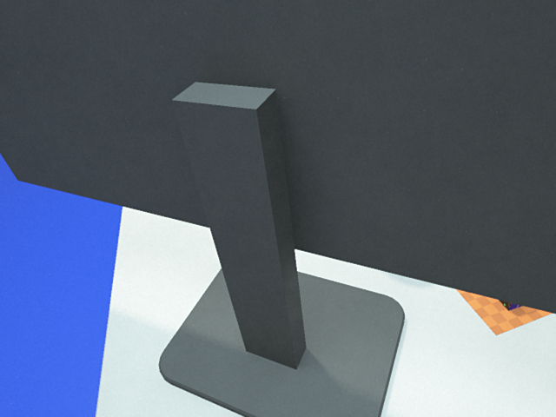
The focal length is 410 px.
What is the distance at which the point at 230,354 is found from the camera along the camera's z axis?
405 millimetres

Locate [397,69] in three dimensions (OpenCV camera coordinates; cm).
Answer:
(5.8, -6.7, 19.6)

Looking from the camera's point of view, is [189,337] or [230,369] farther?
[189,337]

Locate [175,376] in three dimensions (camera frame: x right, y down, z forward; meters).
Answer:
(-0.099, 0.163, 0.394)

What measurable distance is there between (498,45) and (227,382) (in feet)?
1.13

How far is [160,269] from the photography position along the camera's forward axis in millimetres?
519

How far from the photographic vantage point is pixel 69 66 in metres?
0.29

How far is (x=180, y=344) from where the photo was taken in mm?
421

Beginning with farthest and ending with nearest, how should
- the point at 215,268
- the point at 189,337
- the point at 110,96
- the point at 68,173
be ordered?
1. the point at 215,268
2. the point at 189,337
3. the point at 68,173
4. the point at 110,96

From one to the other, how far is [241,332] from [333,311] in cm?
10.4

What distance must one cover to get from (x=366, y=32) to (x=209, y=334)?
0.34 metres

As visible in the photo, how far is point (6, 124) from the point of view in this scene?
37.6 cm

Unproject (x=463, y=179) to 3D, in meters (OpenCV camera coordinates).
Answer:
(0.100, -0.016, 0.218)

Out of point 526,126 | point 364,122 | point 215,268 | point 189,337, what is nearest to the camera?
point 526,126

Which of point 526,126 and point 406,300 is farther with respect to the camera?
point 406,300

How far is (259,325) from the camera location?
0.36 metres

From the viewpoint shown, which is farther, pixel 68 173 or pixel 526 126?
pixel 68 173

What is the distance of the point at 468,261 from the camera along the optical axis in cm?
25.2

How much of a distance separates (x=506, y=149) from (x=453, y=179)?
1.19 inches

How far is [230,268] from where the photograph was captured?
1.052 feet

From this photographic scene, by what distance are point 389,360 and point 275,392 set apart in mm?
110

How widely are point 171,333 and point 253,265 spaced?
194 mm

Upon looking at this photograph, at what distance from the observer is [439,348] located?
39.7cm
